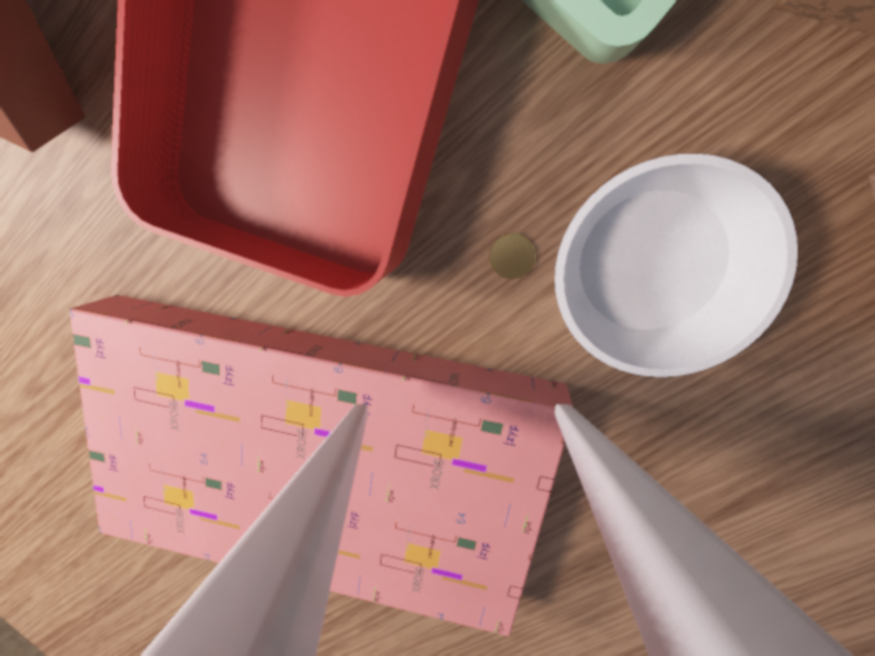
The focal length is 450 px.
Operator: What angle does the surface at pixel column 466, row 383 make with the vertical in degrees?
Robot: 1°.
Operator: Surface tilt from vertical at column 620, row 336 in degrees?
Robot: 27°.
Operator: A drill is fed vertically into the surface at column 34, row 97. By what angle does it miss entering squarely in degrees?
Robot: 90°.
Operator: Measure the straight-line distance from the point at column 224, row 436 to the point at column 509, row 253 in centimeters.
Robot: 15.2 centimetres.
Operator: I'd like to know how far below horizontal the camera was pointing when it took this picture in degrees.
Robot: 70°.
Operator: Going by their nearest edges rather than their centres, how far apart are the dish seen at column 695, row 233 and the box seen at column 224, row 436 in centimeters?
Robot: 2.4 centimetres.
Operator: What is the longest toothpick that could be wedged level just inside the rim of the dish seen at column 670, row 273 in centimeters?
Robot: 7.1 centimetres.
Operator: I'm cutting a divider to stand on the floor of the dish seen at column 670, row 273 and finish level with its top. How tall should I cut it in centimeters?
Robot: 2.1 centimetres.
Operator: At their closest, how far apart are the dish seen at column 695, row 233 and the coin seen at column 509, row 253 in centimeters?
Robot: 1.5 centimetres.
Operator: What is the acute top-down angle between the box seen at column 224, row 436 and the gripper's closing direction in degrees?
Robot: 8°.
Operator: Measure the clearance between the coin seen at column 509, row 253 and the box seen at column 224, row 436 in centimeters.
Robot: 4.2 centimetres.
